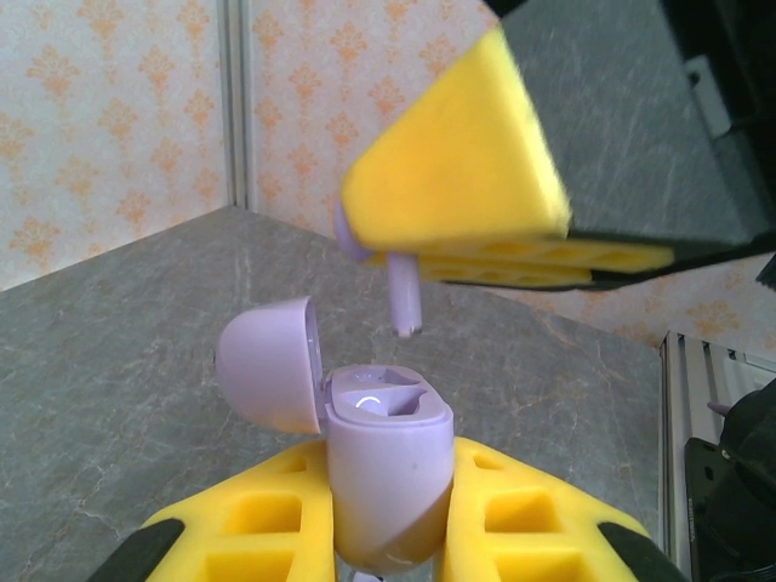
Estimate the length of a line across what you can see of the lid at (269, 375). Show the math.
Actual span: about 1.9 cm
Edge pixels: (269, 304), (269, 427)
Span in the image = 427 - 304 = 123 px
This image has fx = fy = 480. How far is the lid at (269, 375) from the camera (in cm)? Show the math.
Distance from the camera = focal length * actual span / span in the image = 480 * 1.9 / 123 = 7.4 cm
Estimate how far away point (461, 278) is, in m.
0.120
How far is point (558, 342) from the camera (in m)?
0.585
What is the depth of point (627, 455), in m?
0.439
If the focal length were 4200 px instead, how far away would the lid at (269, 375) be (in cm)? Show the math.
Distance from the camera = focal length * actual span / span in the image = 4200 * 1.9 / 123 = 64.9 cm
